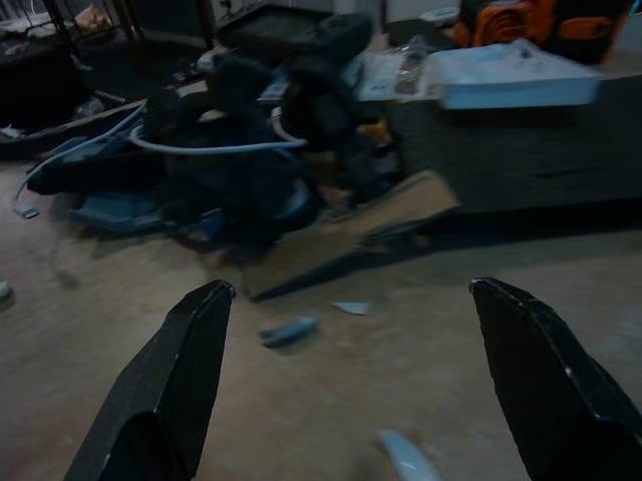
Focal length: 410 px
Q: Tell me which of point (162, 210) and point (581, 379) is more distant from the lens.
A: point (162, 210)
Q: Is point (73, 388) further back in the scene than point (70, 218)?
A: nope
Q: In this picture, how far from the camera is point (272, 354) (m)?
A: around 0.221 m
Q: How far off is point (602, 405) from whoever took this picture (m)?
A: around 0.064 m
